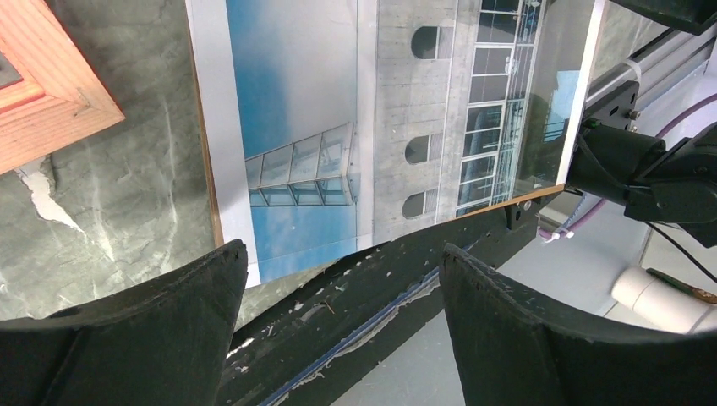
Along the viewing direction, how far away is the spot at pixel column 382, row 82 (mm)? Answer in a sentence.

The estimated depth of the spot at pixel column 382, row 82 from the camera is 190 mm.

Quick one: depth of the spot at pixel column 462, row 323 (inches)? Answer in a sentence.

The camera sees the spot at pixel column 462, row 323 at a depth of 4.6 in.

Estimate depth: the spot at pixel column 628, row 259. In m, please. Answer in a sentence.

Along the camera's viewing axis, the spot at pixel column 628, row 259 is 0.653 m out.

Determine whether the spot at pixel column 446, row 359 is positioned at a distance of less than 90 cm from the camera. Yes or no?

Yes

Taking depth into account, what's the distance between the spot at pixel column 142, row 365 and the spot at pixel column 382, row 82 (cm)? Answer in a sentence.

Between the spot at pixel column 142, row 365 and the spot at pixel column 382, row 82, the distance is 16.1 cm.

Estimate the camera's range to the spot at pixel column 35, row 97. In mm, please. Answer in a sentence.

The spot at pixel column 35, row 97 lies at roughly 112 mm from the camera.

